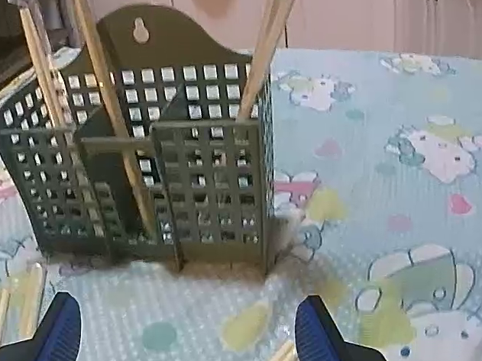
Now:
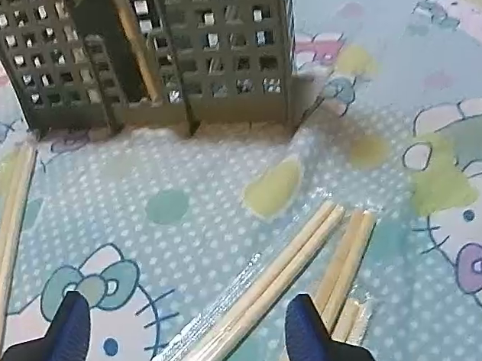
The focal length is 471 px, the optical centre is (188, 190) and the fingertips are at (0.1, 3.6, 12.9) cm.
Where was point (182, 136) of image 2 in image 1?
[172, 272]
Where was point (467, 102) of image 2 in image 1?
[417, 249]
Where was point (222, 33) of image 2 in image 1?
[211, 193]
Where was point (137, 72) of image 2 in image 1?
[137, 213]
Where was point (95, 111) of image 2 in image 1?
[99, 243]
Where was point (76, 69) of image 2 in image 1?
[85, 207]
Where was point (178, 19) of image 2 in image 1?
[175, 179]
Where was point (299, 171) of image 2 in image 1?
[268, 313]
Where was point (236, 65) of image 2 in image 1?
[221, 217]
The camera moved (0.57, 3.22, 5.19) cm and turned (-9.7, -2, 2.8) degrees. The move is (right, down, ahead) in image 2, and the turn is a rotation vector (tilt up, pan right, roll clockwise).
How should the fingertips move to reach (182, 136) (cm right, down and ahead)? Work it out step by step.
Match in image 1: (172, 272)
Lens distortion: small
With the camera's turn undone = (172, 272) rotated by (9.7, 2, -2.8) degrees = (191, 192)
Shift in y = 192 − 136 = 56 px
Pixels from centre = 192 − 190 = 2 px
Depth = (focal length × move down − pixels from centre × move ahead) ÷ shift = (471 × 3.22 − 2 × 5.19) ÷ 56 = (1516.62 − 10.38) ÷ 56 = 1506.24 ÷ 56 = 26.9 cm
Right of the camera = (x − centre x) × depth ÷ focal length = (182 − 188) × 26.9 ÷ 471 = -0.3 cm
Down from the camera = (y − centre y) × depth ÷ focal length = (136 − 190) × 26.9 ÷ 471 = -3.1 cm
From the fingertips = (right, down, depth) − fingertips = (-0.3, -3.1, 26.9) − (0.1, 3.6, 12.9) = (-0.4, -6.7, 14.0) cm
Between the fingers? no
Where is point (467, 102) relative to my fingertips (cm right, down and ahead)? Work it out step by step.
Match in image 1: (417, 249)
Lens distortion: too large to triangulate
Depth ≈ 22.5 cm
Right of the camera ≈ 15.5 cm
Down from the camera ≈ -4.9 cm
From the fingertips = (right, down, depth) − fingertips = (15.5, -4.9, 22.5) − (0.1, 3.6, 12.9) = (15.4, -8.5, 9.6) cm
Between the fingers? no
